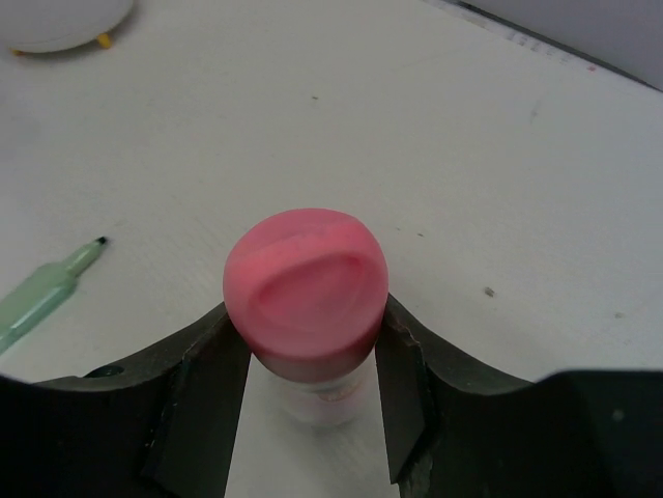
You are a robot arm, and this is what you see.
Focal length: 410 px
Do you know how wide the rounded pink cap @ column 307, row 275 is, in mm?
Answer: 38
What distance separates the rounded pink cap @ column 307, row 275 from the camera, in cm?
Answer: 9.0
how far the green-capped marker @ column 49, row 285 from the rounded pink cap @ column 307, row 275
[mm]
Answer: 235
